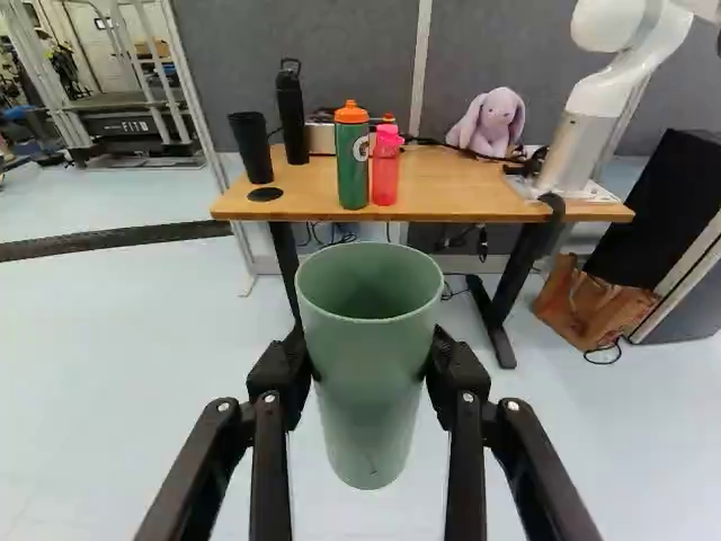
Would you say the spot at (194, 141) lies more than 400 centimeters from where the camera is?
no
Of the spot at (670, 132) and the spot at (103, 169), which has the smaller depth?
Pretty sure it's the spot at (670, 132).
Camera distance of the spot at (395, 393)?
14.2 centimeters or so.
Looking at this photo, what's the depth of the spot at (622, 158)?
It's roughly 114.7 centimeters from the lens.
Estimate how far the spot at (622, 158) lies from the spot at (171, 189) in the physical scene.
Somewhere around 323.5 centimeters.
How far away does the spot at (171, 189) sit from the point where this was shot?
Roughly 246.5 centimeters.
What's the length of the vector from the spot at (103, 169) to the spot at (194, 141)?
109.9 centimeters or so.
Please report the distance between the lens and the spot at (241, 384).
Its depth is about 106.7 centimeters.
